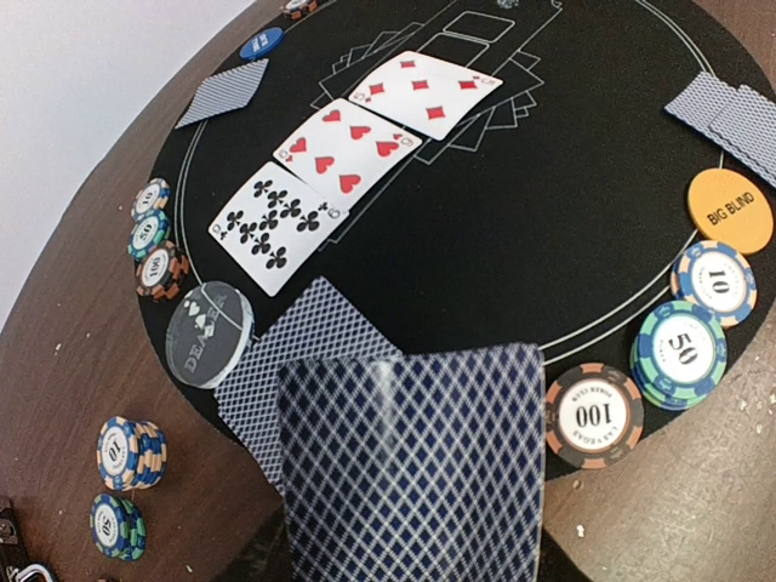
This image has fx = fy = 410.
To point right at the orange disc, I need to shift 15.7 cm right and 6.5 cm up.
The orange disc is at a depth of 14.7 cm.
